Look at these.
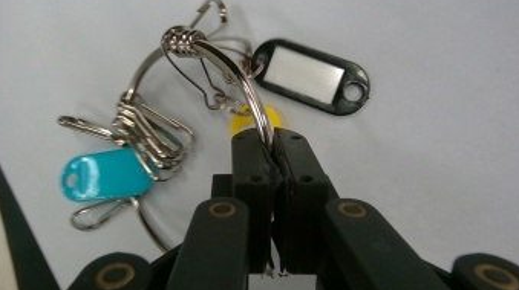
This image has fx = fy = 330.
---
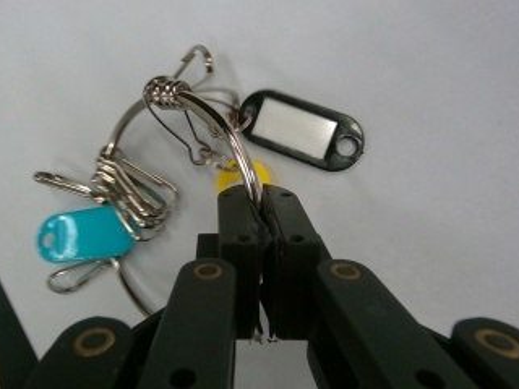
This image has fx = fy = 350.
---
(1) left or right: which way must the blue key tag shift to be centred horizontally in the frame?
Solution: Right
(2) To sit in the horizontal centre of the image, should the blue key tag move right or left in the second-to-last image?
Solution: Right
